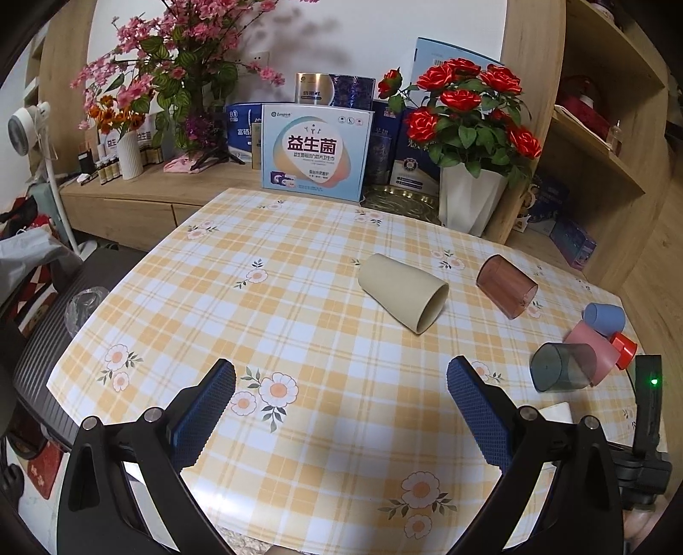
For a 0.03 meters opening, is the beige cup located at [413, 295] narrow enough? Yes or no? no
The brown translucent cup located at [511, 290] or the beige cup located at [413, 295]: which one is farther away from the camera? the brown translucent cup
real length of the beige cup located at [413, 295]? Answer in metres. approx. 0.122 meters
